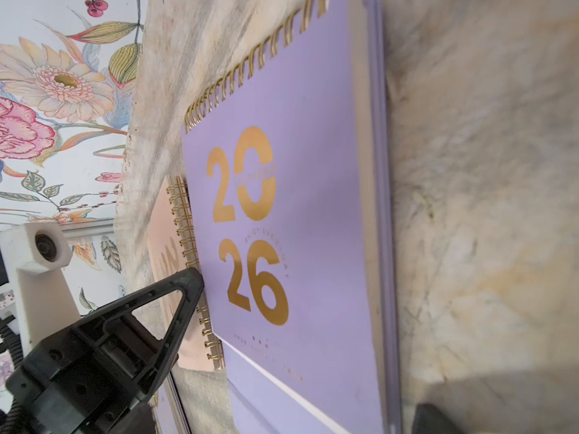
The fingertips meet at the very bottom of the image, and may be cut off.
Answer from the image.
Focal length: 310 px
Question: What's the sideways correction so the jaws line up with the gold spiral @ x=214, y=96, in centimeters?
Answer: left 3.9

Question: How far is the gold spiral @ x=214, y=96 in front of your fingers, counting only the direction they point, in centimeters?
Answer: 11.2

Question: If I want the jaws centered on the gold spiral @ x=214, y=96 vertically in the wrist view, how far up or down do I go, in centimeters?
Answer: up 8.5

